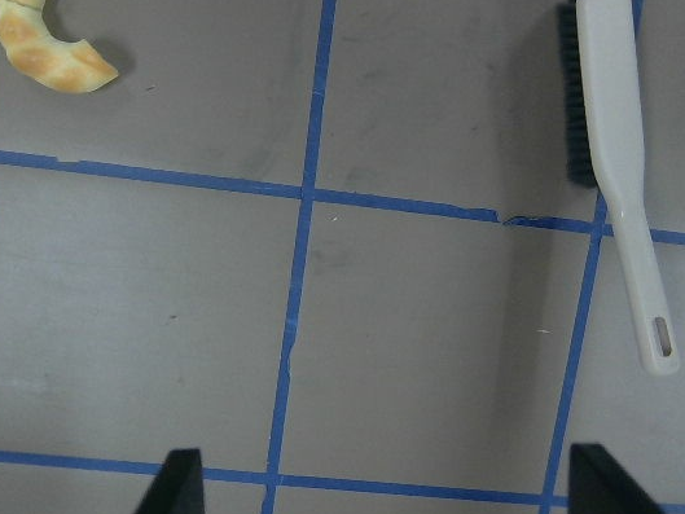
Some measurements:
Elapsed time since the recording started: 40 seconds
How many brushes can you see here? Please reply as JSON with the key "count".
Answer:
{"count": 1}
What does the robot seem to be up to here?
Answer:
Possibly getting ready to pick something up
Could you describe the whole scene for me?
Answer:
A pale grey surface is divided into large sections by blue lines. A white-handled brush with dark bristles lies on the right, and a curved, yellowish-brown item that looks like a piece of food is partly visible at the top left. Two dark gripper tips show at the bottom edge.
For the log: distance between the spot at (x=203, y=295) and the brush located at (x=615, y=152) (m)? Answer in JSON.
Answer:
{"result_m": 0.328}
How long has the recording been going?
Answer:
The recording has been going for 40 seconds.
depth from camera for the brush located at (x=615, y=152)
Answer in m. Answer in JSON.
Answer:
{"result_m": 0.427}
